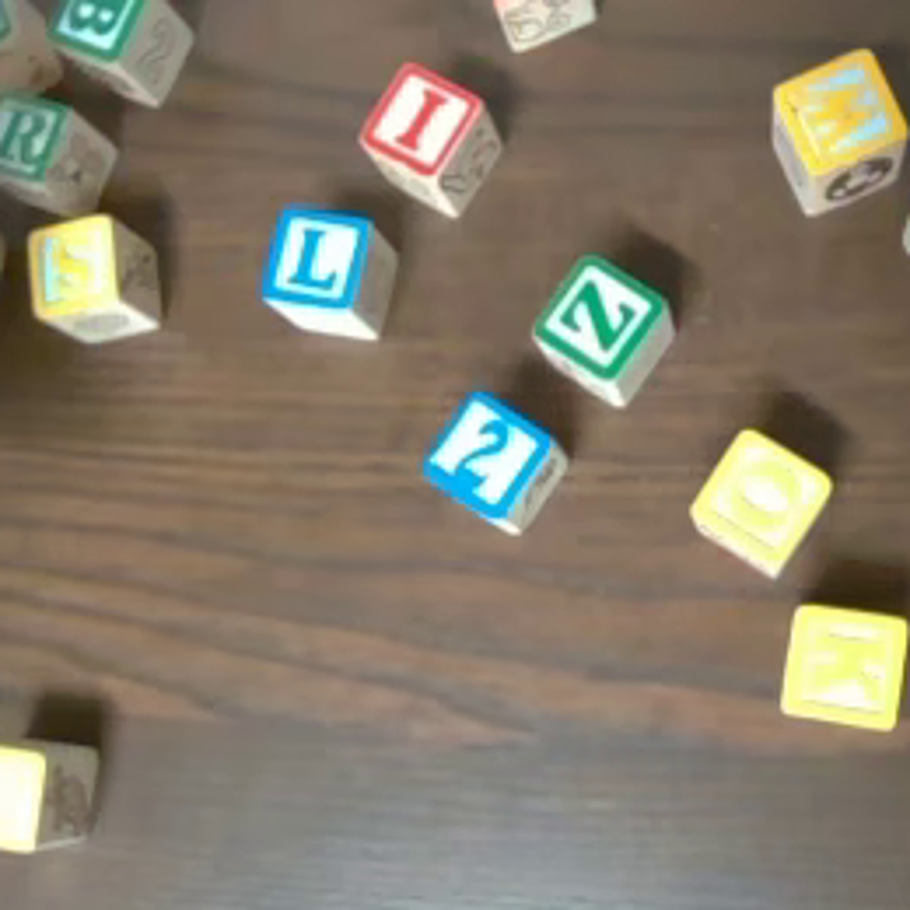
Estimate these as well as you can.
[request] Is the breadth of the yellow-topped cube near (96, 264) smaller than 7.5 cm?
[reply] Yes
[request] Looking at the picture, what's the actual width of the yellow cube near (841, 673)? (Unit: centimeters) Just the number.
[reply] 3.0
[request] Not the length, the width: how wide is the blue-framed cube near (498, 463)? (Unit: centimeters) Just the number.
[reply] 3.6
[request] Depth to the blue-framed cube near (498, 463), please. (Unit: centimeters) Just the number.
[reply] 33.0
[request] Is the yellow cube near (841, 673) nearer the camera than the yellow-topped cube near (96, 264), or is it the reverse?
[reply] yellow cube
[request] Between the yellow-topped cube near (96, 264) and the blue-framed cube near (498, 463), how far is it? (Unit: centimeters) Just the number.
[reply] 15.0
